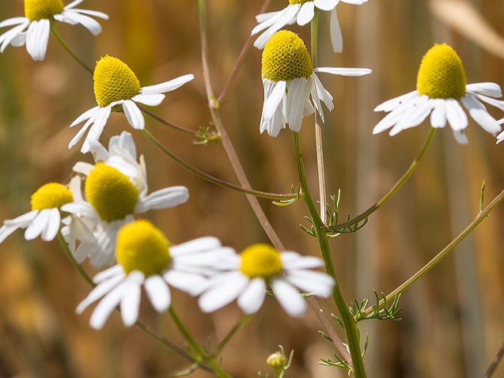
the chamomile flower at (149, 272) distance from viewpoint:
6.9 inches.
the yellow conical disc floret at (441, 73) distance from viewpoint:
7.8 inches.
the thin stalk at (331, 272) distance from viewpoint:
7.8 inches.
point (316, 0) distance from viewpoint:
8.5 inches.
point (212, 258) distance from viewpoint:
6.7 inches.
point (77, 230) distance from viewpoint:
7.7 inches.
